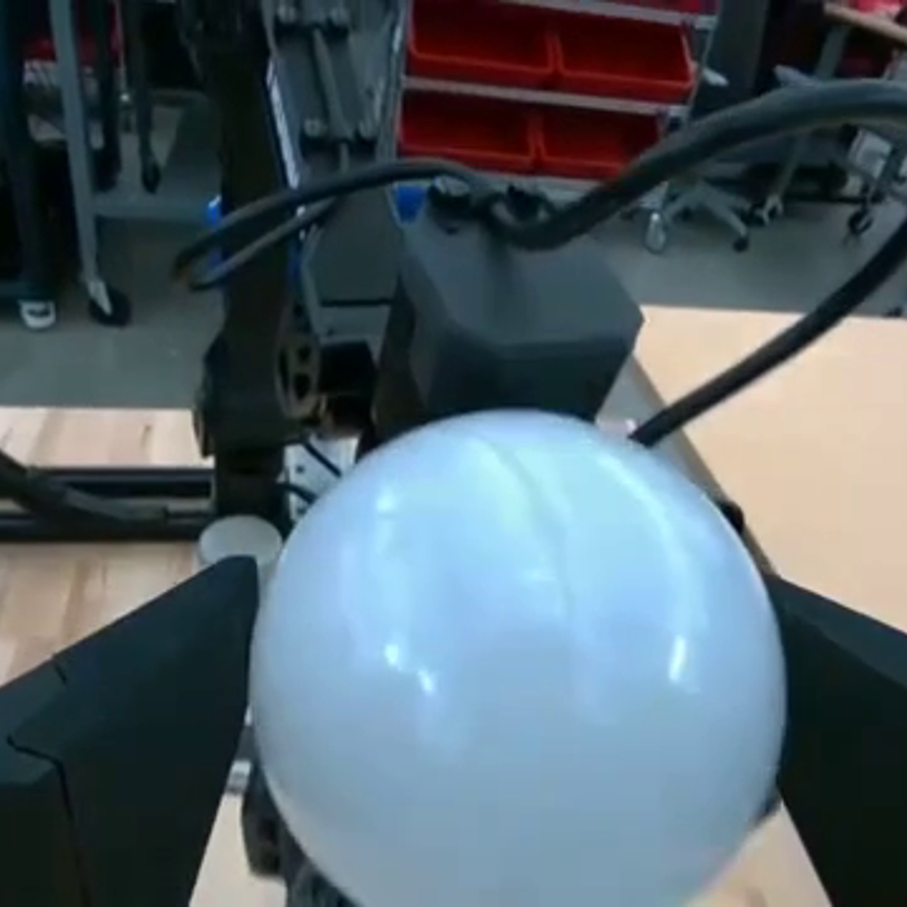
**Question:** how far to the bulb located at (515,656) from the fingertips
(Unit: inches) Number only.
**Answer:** 1.3

